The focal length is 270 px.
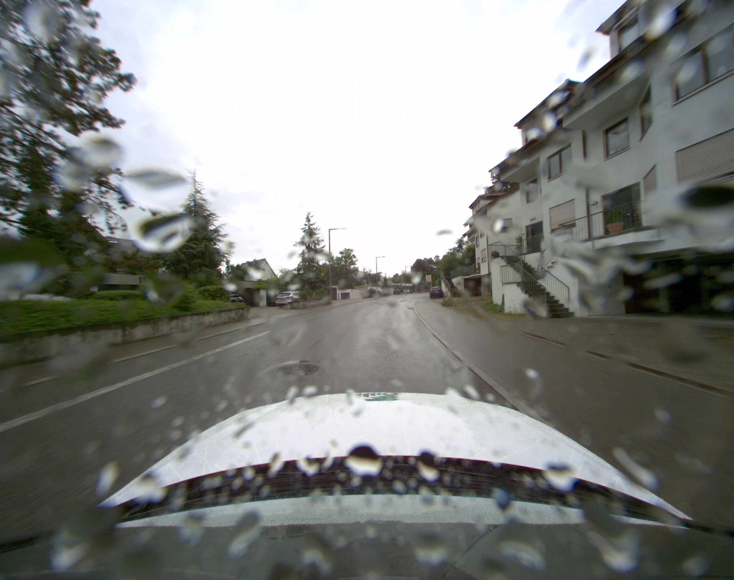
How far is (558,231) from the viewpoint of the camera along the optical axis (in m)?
14.3

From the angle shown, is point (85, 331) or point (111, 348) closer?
point (85, 331)

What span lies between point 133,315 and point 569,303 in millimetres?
16336

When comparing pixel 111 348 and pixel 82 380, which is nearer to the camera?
pixel 82 380

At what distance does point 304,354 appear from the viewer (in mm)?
6858

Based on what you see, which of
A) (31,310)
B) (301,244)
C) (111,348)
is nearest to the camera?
(31,310)

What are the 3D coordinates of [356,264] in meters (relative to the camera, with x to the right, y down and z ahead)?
(-3.73, -5.48, 64.75)

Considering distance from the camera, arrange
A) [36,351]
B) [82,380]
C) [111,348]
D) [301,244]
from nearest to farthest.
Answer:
[82,380] < [36,351] < [111,348] < [301,244]

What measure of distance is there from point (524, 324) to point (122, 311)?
12998 millimetres

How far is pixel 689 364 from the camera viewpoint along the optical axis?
444 cm

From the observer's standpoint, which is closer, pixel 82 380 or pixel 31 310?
pixel 82 380

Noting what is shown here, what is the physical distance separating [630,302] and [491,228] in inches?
655

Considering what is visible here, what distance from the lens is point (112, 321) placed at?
24.6 ft

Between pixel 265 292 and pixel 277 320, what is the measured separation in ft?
63.9

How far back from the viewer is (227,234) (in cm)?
2239

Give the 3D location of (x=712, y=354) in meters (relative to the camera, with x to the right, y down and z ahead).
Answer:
(5.90, 1.14, 4.76)

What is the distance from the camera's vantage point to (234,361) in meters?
6.10

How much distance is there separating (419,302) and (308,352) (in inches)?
931

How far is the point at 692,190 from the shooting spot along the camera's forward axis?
26.8ft

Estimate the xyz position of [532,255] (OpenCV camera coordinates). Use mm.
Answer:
(9331, -1895, 15987)

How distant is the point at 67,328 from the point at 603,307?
17981 millimetres

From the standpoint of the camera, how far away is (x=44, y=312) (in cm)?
641

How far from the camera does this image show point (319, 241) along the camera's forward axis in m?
32.1
